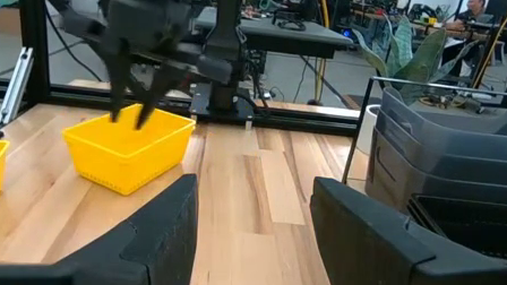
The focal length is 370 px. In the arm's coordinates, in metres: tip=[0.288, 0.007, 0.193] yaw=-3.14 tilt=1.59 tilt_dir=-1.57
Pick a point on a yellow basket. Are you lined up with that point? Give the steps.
Yellow basket: pixel (110, 163)
Going straight down, the gripper lands: below the image
Gap right in the image ≈ -0.133 m
Gap up in the image ≈ 0.303 m
Image right, in the arm's axes = (cos(yaw), sin(yaw)) = (cos(-3.14), sin(-3.14)) = (-1.000, -0.002)
Image up, in the arm's axes = (-sin(yaw), cos(yaw)) = (0.002, -1.000)
Move = gap right × image right + gap up × image up = -0.133 × (-1.000, -0.002) + 0.303 × (0.002, -1.000) = (0.134, -0.303) m
Goal = tip + move = (0.288, 0.007) + (0.134, -0.303) = (0.422, -0.296) m
Length of the move = √(0.134² + (-0.303)²) = 0.331 m
Lined up (within 0.02 m)? 0.331 ≥ 0.02, so no
